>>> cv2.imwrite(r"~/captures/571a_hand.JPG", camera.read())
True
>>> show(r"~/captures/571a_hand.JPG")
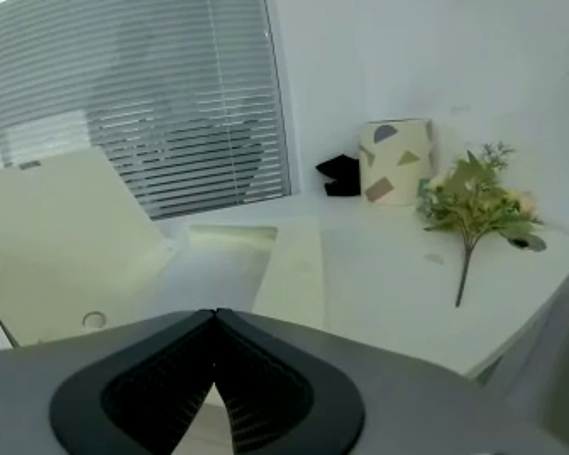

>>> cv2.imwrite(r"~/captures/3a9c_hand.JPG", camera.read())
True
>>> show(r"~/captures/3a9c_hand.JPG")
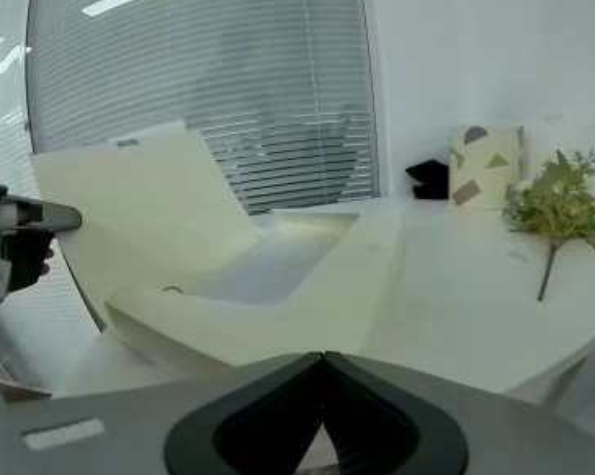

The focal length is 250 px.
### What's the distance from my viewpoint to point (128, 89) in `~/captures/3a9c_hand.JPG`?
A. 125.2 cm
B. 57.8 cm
B.

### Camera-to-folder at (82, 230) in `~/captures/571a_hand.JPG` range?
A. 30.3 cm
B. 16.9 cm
A.

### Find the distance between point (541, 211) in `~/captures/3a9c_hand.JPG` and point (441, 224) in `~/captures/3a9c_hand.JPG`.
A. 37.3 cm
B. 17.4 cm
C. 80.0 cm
B.

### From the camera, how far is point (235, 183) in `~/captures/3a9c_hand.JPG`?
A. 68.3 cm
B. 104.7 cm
A.

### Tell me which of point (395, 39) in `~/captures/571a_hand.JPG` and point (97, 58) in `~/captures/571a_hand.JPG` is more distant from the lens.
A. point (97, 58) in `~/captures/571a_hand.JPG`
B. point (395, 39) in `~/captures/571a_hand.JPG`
B.

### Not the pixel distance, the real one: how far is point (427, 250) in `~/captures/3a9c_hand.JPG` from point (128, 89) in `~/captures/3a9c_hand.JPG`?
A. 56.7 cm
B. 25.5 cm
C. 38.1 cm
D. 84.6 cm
D.

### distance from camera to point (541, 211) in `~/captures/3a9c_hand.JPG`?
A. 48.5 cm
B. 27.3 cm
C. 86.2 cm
B.

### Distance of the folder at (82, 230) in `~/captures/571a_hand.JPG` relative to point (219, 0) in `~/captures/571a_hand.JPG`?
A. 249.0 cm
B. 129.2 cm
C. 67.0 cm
C.

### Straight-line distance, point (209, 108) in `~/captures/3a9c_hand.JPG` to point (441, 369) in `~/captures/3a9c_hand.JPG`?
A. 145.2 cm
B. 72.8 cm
B.

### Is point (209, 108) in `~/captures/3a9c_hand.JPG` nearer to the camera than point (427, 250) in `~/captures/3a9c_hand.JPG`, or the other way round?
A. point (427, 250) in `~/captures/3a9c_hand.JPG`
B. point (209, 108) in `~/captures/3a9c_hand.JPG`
A.

